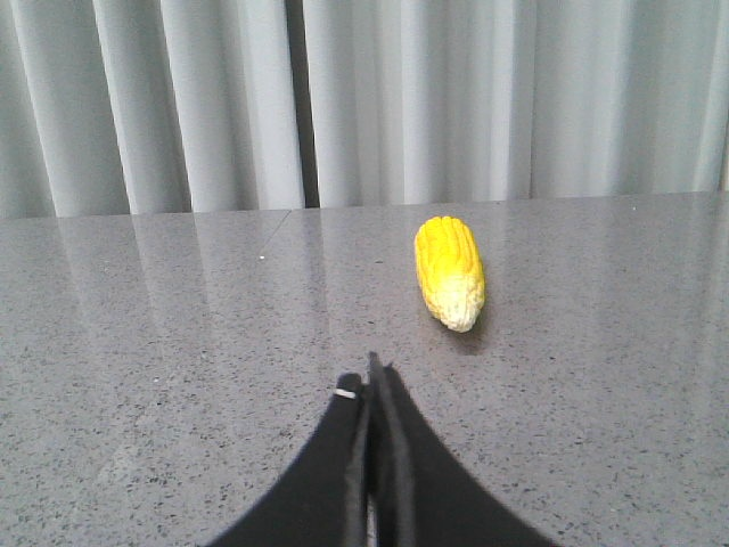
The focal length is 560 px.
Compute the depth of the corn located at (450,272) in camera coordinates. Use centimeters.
Close to 37.7cm.
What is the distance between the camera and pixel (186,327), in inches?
Somewhere near 16.4in.
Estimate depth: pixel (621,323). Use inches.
15.2in.
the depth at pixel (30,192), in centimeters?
The camera is 80.1cm from pixel (30,192).
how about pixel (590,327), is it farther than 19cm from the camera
yes
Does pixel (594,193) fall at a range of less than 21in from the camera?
no
